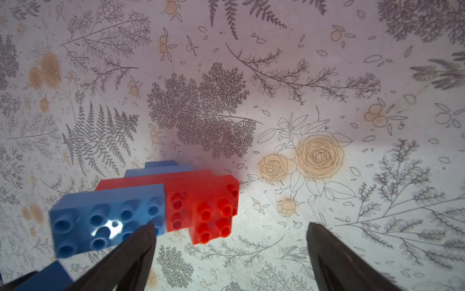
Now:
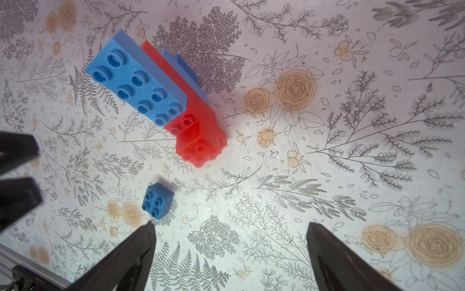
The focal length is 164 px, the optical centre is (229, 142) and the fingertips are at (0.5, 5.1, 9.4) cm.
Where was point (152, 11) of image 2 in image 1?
[143, 67]
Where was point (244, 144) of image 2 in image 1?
[262, 212]
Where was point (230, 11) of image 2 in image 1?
[234, 68]
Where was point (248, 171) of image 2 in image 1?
[269, 240]
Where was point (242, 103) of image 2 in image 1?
[257, 169]
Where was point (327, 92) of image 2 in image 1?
[357, 161]
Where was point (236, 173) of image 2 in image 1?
[256, 241]
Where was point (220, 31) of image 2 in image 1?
[224, 90]
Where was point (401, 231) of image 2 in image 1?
out of view
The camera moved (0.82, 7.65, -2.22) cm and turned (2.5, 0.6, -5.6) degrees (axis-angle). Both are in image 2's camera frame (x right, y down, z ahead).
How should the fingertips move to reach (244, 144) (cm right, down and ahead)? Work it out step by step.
In image 1: (262, 212)
Lens distortion: small
Corrected for the turn = (262, 212) rotated by (-2.5, -0.6, 5.6) degrees = (253, 223)
Shift in y = 223 - 144 = 79 px
Pixels from centre = 223 - 142 = 81 px
Depth = (focal length × move down - pixels from centre × move ahead) / shift = (164 × 7.65 - 81 × (-2.22)) / 79 = (1254.6 - (-179.82)) / 79 = 1434.42 / 79 = 18.2 cm
Right of the camera = (x - centre x) × depth / focal length = (244 - 229) × 18.2 / 164 = 1.7 cm
Down from the camera = (y - centre y) × depth / focal length = (144 - 142) × 18.2 / 164 = 0.2 cm
Offset = (right, down, depth) - fingertips = (1.7, 0.2, 18.2) - (0.5, 5.1, 9.4) = (1.2, -4.9, 8.8) cm
Would closing now pinch that exact spot? no
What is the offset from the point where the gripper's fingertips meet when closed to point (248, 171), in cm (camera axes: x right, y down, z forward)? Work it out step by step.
In image 1: (269, 240)
Lens distortion: small
Corrected for the turn = (269, 240) rotated by (-2.5, -0.6, 5.6) degrees = (258, 253)
Shift in y = 253 - 171 = 82 px
Pixels from centre = 253 - 142 = 111 px
Depth = (focal length × move down - pixels from centre × move ahead) / shift = (164 × 7.65 - 111 × (-2.22)) / 82 = (1254.6 - (-246.42)) / 82 = 1501.02 / 82 = 18.3 cm
Right of the camera ≈ 2.1 cm
Down from the camera ≈ 3.0 cm
Offset = (right, down, depth) - fingertips = (2.1, 3.0, 18.3) - (0.5, 5.1, 9.4) = (1.6, -2.1, 8.9) cm
Would closing now pinch that exact spot? no
